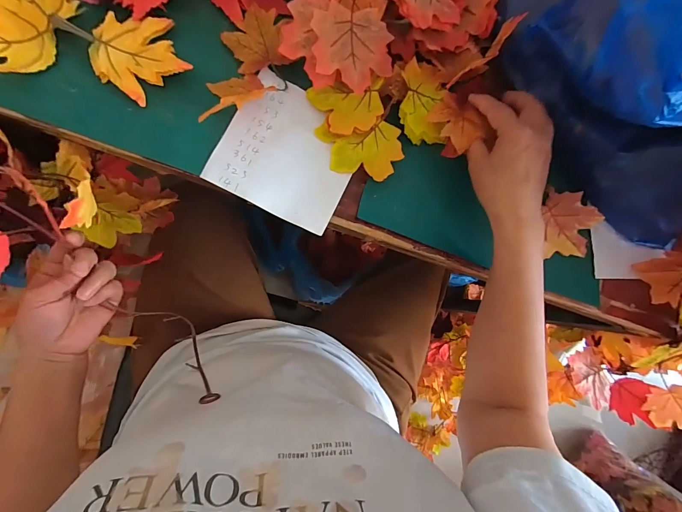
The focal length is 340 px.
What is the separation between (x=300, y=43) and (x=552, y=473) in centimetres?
42.3

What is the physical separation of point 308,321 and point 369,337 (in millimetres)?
125

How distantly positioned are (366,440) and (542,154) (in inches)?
12.29

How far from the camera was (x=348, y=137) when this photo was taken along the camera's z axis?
368mm

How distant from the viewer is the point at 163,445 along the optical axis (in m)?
0.24

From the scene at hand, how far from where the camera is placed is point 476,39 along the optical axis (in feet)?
1.31

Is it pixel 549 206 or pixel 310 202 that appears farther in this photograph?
pixel 549 206

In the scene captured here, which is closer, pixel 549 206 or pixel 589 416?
pixel 549 206

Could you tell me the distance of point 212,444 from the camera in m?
0.25

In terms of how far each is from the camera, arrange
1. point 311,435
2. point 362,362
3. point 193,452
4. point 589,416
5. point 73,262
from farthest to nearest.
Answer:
point 589,416, point 362,362, point 73,262, point 311,435, point 193,452

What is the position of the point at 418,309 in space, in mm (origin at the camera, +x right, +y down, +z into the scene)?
(138, 96, 597)

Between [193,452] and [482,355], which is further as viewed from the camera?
[482,355]

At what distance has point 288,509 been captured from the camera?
214 mm

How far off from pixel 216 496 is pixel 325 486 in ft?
0.23

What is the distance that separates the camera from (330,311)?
0.64m

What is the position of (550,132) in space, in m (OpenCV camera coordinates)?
(0.212, -0.125, 0.341)

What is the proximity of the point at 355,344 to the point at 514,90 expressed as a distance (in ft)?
1.35

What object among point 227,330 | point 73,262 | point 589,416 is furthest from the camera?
point 589,416

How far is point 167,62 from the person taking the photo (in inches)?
13.19

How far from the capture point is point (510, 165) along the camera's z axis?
32.1 centimetres

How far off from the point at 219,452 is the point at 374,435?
0.12m

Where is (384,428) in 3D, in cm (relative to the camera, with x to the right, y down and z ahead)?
(3.7, 14.7, 28.5)

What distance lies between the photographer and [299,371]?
36.0 centimetres
